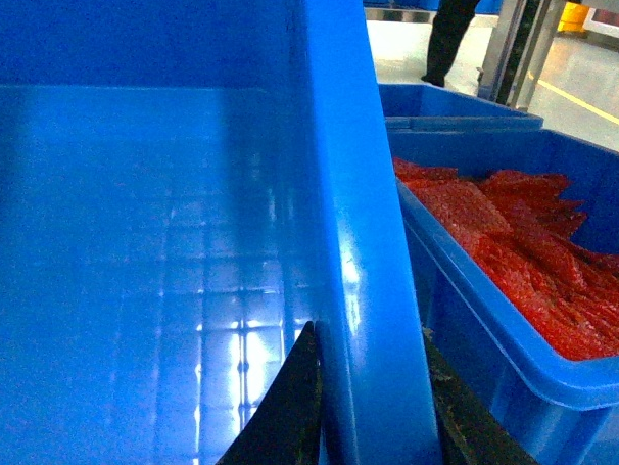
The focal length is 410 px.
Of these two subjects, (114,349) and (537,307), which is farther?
(537,307)

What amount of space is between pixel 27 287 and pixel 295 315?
0.488ft

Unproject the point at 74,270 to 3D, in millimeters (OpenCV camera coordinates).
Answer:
(-133, 21, 234)

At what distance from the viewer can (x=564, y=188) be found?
0.609m

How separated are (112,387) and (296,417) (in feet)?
0.585

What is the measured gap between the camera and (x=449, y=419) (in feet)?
0.220

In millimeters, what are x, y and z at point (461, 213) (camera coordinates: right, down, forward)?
(193, -25, 517)

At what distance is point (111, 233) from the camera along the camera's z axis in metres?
0.242

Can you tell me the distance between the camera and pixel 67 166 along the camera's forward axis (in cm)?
26.0

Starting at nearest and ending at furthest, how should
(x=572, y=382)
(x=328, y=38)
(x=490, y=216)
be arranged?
(x=328, y=38), (x=572, y=382), (x=490, y=216)

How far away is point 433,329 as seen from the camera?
0.330 m

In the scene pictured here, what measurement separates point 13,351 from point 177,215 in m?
0.108

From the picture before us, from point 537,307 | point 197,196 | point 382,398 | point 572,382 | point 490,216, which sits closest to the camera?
point 382,398

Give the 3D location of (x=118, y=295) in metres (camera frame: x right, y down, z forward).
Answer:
(-0.104, 0.035, 0.227)

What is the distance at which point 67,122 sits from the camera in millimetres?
274

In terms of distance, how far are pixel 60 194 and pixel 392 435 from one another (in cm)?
25.4

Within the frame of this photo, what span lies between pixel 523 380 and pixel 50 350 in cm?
24.2

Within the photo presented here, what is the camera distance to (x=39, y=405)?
205mm

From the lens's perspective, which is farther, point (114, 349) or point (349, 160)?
point (114, 349)

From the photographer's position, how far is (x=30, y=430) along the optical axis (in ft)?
0.659

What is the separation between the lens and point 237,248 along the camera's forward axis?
0.815 ft

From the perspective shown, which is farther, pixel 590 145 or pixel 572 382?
pixel 590 145

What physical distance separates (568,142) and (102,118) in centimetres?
64.7
